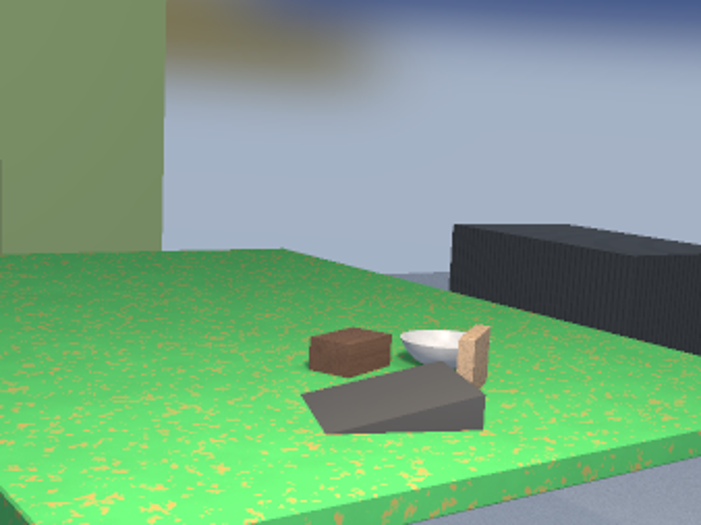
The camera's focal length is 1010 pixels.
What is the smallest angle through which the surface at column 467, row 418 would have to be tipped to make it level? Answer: around 90 degrees
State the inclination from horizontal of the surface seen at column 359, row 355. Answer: around 89 degrees
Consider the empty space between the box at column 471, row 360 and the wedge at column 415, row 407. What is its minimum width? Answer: around 0.9 cm
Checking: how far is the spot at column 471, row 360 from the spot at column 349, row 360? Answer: around 14.0 cm
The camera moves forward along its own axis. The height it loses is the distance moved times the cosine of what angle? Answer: around 82 degrees
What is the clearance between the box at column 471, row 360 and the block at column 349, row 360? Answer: around 10.1 cm
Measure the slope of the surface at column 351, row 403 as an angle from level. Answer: around 13 degrees
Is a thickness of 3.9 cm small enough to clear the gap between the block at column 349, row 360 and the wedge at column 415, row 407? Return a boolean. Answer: true
